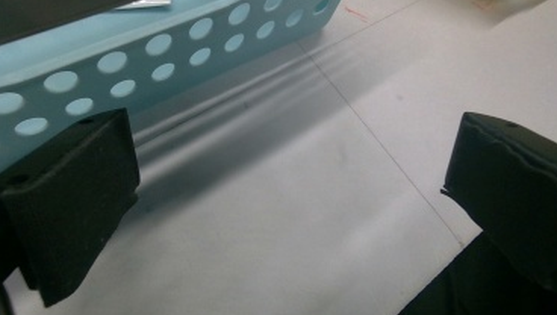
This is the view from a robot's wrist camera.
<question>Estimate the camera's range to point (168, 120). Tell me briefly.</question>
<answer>Somewhere near 13.3 cm.</answer>
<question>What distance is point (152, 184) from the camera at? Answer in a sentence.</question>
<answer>It's roughly 12.3 cm from the lens.</answer>
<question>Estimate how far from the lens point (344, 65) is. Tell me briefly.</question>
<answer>16.2 cm.</answer>
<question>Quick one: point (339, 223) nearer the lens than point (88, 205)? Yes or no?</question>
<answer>No.</answer>
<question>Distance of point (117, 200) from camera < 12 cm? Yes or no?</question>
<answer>Yes.</answer>
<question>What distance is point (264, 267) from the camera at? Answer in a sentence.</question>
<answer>I'd estimate 12.0 cm.</answer>
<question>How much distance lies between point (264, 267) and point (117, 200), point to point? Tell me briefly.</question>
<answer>Somewhere around 6.1 cm.</answer>
